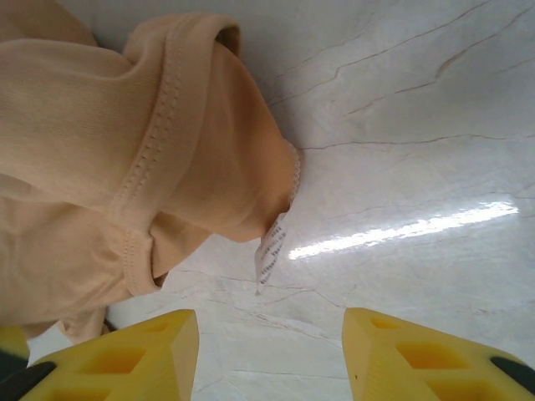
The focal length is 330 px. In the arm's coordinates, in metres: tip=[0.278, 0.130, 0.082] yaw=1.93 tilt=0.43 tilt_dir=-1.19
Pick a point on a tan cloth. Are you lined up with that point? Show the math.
Tan cloth: pixel (147, 149)
Going straight down, the gripper lands at: (334, 210)
Error right in the picture ≈ -0.033 m
Error up in the picture ≈ 0.048 m
Picture right, in the arm's axes = (cos(yaw), sin(yaw)) = (cos(1.93), sin(1.93)) = (-0.352, 0.936)
Picture up, in the arm's axes = (-sin(yaw), cos(yaw)) = (-0.936, -0.352)
Move = error right × picture right + error up × picture up = -0.033 × (-0.352, 0.936) + 0.048 × (-0.936, -0.352) = (-0.033, -0.048) m
Target = tip + move = (0.278, 0.130) + (-0.033, -0.048) = (0.245, 0.082) m
Length of the move = √((-0.033)² + (-0.048)²) = 0.058 m
Lined up (within 0.02 m)? 0.058 ≥ 0.02, so no
